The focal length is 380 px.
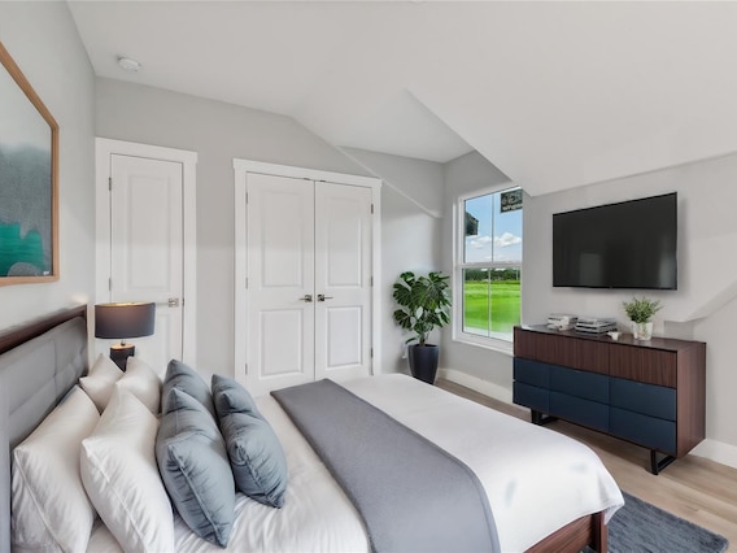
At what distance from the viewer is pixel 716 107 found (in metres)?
2.08

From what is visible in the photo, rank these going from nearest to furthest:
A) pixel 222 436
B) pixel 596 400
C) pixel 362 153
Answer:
pixel 222 436 < pixel 596 400 < pixel 362 153

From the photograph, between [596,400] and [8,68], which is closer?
[8,68]

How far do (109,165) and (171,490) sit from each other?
2.88 metres

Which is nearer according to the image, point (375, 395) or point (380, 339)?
point (375, 395)

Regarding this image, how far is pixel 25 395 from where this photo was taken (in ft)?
3.70

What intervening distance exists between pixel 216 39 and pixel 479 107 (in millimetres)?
1873

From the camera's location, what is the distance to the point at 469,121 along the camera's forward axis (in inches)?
116

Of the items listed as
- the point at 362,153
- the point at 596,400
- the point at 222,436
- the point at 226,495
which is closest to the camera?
the point at 226,495

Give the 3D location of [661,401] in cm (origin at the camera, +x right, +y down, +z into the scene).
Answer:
(181, 77, 231)

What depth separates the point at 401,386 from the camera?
2.38 metres

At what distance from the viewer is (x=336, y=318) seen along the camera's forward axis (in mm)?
4059

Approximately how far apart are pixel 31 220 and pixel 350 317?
9.62 ft

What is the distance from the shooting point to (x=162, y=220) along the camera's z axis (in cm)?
325

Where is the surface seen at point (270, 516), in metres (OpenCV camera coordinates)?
(-0.30, 0.74, 1.18)

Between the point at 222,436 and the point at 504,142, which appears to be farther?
the point at 504,142

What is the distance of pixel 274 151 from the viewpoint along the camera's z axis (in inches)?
146

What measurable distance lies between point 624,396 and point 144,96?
4.28 m

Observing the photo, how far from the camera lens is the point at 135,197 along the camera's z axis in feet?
10.4

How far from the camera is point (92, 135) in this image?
2939 mm

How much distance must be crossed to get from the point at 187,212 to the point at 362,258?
1.78 metres

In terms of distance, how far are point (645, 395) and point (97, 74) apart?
180 inches

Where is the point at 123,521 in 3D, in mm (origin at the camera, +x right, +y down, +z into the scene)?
(-630, 632, 997)
